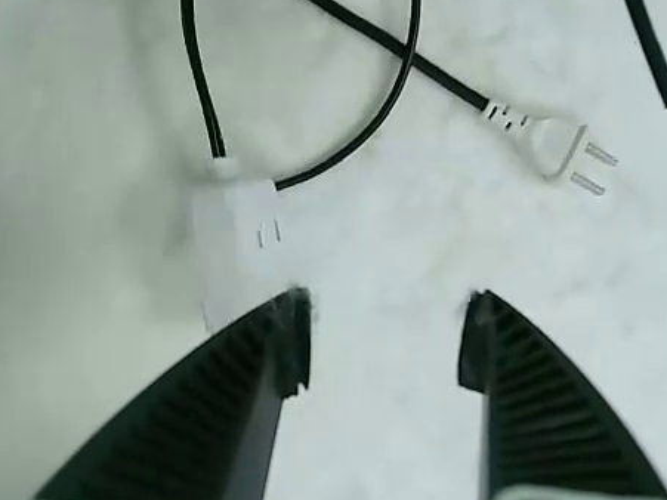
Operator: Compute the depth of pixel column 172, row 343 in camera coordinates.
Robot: 8.8 inches
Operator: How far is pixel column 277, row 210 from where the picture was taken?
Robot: 9.0 inches
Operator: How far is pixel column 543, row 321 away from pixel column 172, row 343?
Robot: 5.2 inches
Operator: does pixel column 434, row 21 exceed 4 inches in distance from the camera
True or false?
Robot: true
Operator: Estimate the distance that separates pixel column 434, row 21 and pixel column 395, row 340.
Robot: 4.5 inches
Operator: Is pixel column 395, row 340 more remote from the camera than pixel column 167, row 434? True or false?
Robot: true
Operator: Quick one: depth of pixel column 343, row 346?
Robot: 9.1 inches
